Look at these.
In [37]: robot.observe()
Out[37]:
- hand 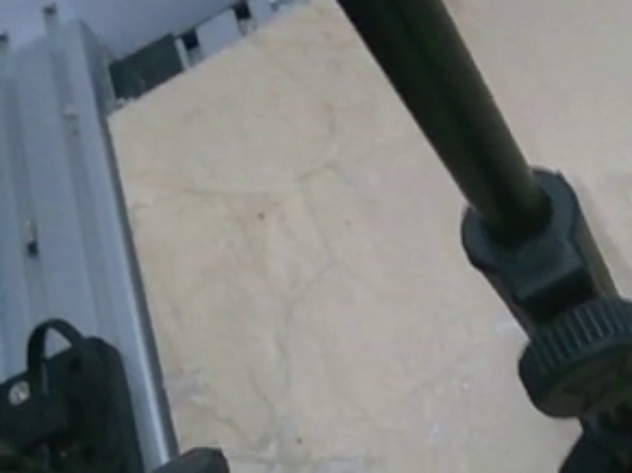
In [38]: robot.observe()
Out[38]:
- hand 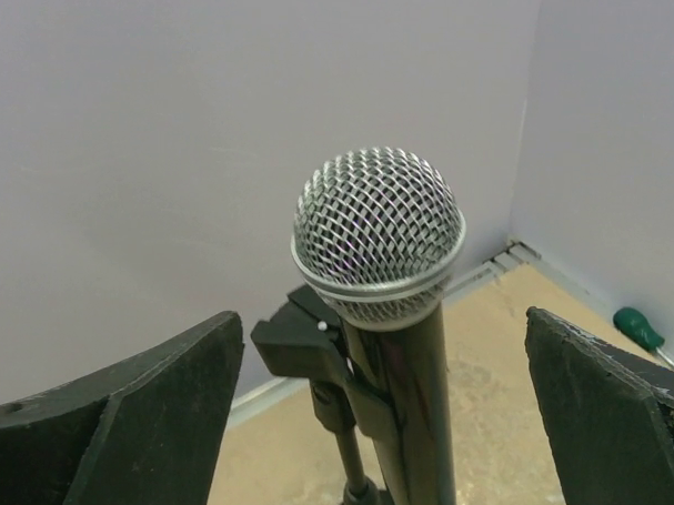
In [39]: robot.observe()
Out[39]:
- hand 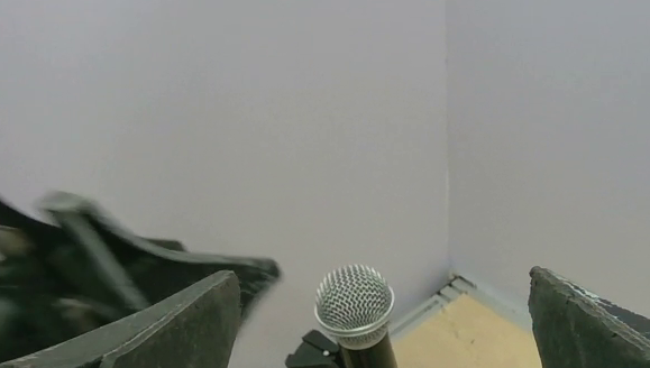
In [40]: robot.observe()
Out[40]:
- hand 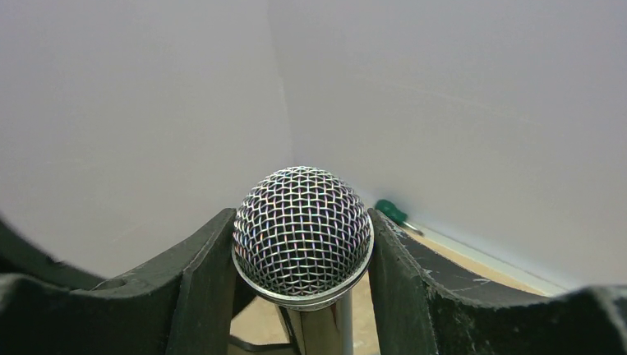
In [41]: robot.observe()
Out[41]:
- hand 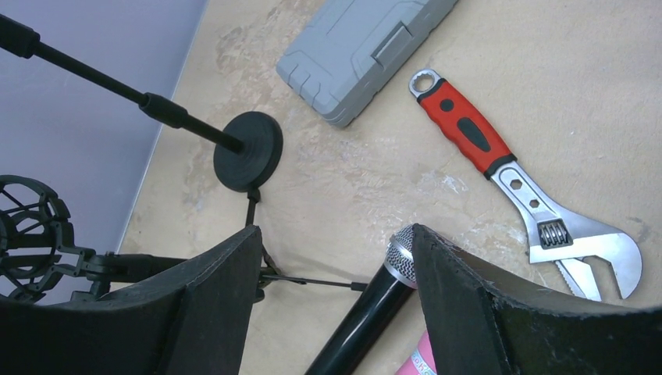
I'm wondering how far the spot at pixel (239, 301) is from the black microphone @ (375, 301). 19.4 cm.
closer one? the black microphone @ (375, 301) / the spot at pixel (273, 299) The black microphone @ (375, 301).
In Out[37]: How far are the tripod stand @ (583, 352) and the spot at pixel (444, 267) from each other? 20.5 cm.
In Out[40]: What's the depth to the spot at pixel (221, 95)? 55.1 cm.
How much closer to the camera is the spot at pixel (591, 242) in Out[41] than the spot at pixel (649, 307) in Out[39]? 31.6 cm.
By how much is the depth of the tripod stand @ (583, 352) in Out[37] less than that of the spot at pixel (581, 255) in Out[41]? 11.1 cm.
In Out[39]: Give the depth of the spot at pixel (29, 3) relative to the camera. 43.0 cm.
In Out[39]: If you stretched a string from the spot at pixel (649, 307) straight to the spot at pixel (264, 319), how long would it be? 50.7 cm.
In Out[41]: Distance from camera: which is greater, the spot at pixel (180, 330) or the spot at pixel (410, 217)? The spot at pixel (410, 217).
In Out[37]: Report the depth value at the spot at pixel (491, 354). 31.0 cm.
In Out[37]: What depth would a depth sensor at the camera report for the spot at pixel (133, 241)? 41.8 cm.
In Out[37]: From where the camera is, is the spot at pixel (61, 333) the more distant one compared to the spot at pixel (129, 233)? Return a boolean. False
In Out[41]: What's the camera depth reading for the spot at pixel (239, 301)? 11.3 cm.
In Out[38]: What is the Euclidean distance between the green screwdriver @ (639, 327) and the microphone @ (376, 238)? 53.5 cm.
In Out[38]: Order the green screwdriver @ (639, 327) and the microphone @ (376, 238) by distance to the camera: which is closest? The microphone.
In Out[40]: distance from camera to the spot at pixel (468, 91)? 43.2 cm.
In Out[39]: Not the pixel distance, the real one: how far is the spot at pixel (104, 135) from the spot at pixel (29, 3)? 12.0 cm.
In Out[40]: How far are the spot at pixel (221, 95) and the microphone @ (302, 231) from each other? 48.2 cm.
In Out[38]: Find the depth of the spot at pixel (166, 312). 49.9 cm.
